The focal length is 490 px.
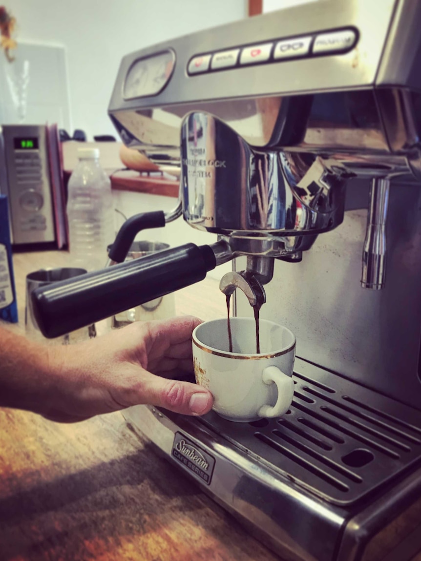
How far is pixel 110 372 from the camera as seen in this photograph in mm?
367

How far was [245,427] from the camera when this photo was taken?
0.36 m

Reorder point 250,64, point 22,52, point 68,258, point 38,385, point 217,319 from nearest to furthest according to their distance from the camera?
point 250,64 < point 38,385 < point 217,319 < point 68,258 < point 22,52

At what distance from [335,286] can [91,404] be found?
0.75 ft

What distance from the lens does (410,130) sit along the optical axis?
26 centimetres

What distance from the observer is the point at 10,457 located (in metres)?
0.40

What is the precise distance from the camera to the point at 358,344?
1.39ft

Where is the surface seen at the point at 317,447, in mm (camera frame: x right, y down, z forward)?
(74, 115, 340)

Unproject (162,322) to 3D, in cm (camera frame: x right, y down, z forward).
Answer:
(-4, 4, 44)

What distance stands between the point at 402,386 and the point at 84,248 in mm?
856

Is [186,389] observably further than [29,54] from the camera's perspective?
No

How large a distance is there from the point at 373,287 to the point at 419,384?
10cm

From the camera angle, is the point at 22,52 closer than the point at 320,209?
No

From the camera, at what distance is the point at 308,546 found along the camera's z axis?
0.94 ft

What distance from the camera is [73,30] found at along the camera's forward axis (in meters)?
2.84

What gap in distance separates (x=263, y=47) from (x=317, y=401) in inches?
10.4

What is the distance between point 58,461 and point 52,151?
3.12 feet

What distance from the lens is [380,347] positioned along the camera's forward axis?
0.41 metres

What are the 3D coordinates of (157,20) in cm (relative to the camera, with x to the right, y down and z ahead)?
(-34, -164, 310)

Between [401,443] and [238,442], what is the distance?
114mm

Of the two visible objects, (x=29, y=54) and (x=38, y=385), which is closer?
(x=38, y=385)

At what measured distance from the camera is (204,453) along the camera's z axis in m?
0.35

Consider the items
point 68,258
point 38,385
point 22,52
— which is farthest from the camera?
point 22,52
